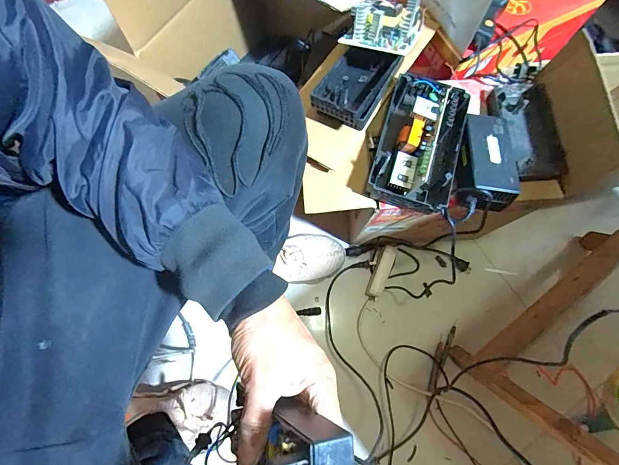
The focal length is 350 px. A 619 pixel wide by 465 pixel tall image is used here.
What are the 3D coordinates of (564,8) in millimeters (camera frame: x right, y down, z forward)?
(505, -442, 693)

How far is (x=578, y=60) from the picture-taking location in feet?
1.748

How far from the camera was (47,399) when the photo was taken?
30.1 centimetres

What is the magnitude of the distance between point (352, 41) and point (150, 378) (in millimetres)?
755

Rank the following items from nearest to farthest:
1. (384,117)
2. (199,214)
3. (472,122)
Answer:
(199,214), (472,122), (384,117)

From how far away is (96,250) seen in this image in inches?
13.30

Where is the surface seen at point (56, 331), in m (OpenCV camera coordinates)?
(-0.225, 0.088, 0.311)

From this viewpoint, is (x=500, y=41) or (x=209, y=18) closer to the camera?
(x=500, y=41)

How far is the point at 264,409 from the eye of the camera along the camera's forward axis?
25.2cm

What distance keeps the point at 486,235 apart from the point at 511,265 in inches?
3.89

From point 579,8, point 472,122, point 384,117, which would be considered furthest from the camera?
point 579,8

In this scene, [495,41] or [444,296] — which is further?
[444,296]

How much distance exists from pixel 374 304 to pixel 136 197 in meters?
0.629

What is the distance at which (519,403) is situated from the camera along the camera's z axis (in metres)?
0.594

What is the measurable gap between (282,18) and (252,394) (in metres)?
0.833

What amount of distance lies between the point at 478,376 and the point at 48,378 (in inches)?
27.69

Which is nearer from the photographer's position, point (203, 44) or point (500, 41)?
point (500, 41)

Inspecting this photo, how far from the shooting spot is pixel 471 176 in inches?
21.36

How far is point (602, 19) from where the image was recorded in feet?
3.008

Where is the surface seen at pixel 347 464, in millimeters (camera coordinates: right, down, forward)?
(22, 138, 208)

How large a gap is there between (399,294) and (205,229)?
619 mm

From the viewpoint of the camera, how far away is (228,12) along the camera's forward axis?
767 millimetres

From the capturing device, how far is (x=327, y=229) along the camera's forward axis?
837mm
